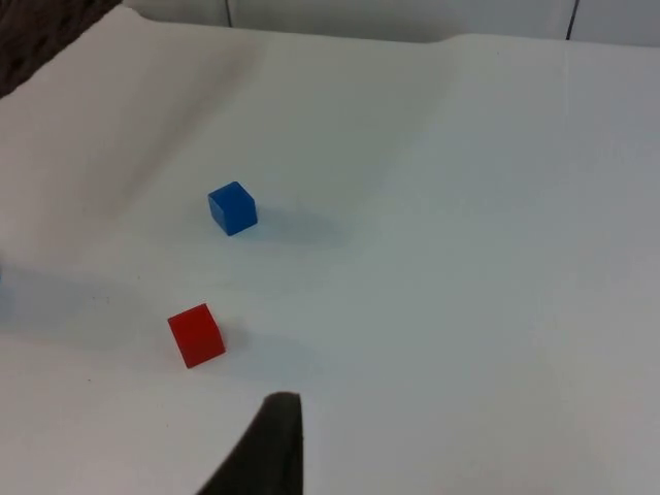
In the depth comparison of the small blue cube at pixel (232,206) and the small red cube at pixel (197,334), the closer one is the small red cube.
